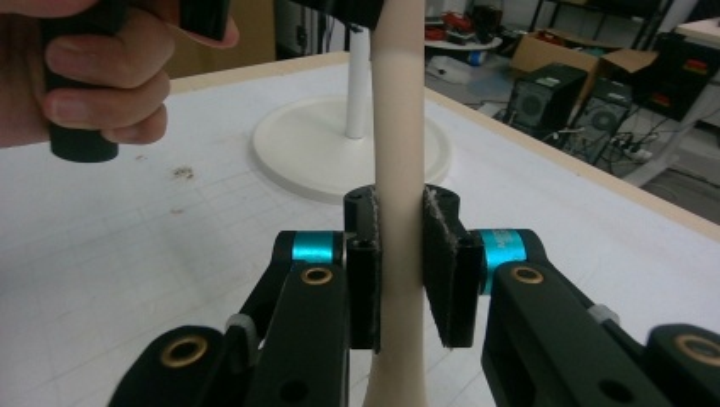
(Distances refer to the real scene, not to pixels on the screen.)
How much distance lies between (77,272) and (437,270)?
264 mm

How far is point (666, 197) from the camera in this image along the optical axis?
1598mm

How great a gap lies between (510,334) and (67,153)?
19.3 centimetres

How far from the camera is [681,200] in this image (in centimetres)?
158.3

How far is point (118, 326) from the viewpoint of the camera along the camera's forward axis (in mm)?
218

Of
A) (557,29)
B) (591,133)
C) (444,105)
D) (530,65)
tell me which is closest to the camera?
(444,105)

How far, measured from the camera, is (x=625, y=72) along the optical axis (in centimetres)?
208.1

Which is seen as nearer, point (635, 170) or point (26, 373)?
point (26, 373)

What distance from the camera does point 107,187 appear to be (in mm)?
317

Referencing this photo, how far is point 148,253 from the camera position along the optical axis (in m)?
0.263

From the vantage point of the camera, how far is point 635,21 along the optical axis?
95.77 inches

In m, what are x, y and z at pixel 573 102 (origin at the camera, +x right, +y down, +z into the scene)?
(0.972, -0.458, 1.671)

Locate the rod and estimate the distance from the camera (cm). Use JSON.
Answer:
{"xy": [399, 102], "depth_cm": 9.2}

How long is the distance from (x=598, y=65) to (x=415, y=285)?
263.2cm

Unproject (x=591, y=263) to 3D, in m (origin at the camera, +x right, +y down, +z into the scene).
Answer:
(0.183, 0.048, 0.290)

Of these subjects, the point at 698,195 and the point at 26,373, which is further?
the point at 698,195

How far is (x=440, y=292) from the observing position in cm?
8.3

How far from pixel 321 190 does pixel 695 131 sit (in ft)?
9.026
